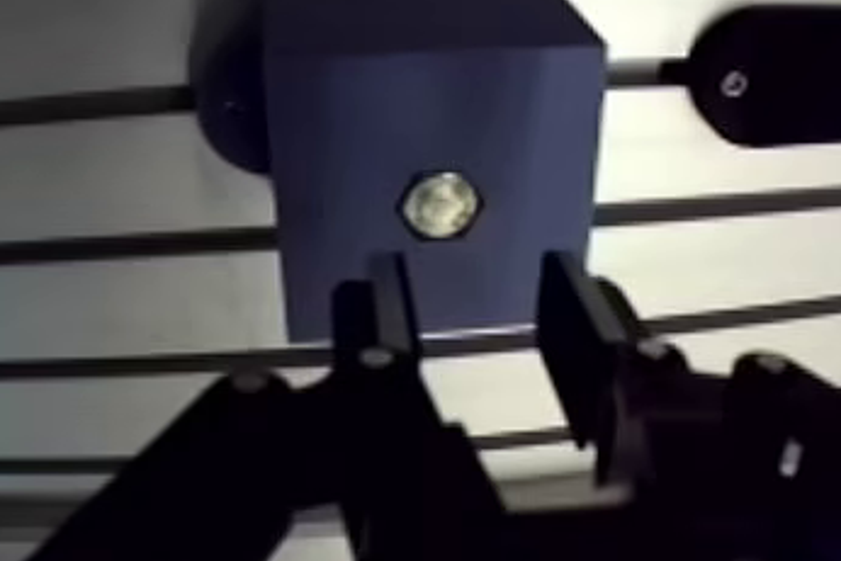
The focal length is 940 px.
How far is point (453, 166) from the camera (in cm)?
20.5
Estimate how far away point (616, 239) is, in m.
0.301
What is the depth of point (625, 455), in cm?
12.2
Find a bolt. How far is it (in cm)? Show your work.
Pixel: (438, 200)
Endpoints: (414, 231), (465, 180)
Size in pixels = sqrt((465 - 414)^2 + (231 - 180)^2) = 72 px
Physical size ≈ 1.6 cm
Depth = focal length * physical size / size in pixels = 940 * 1.6 / 72 = 20.9 cm
